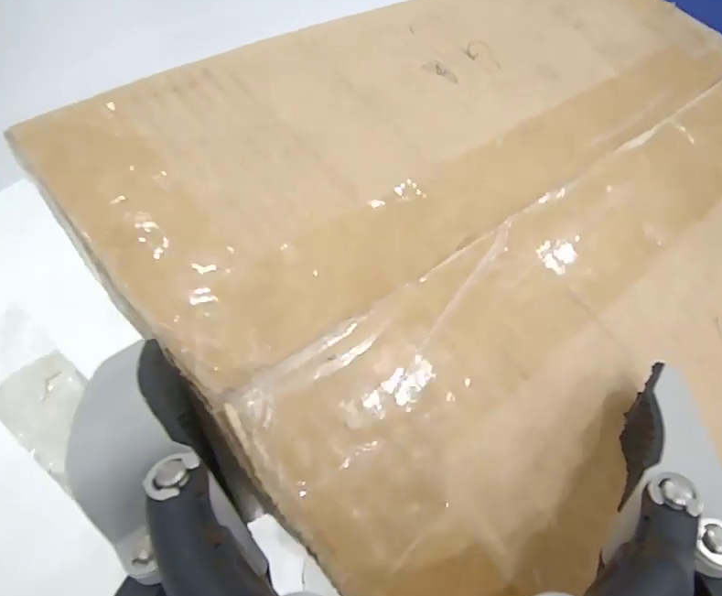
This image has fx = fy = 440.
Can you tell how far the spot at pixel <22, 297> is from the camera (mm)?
Somewhere near 305 mm.

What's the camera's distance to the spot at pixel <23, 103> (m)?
Somewhere near 1.272 m.

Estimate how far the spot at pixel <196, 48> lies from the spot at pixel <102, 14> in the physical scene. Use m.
Roughly 0.321 m.

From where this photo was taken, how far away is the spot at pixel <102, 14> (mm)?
Around 1479 mm.

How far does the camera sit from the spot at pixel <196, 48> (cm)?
Roughly 143.8 cm from the viewpoint.

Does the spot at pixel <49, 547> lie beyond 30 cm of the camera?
Yes

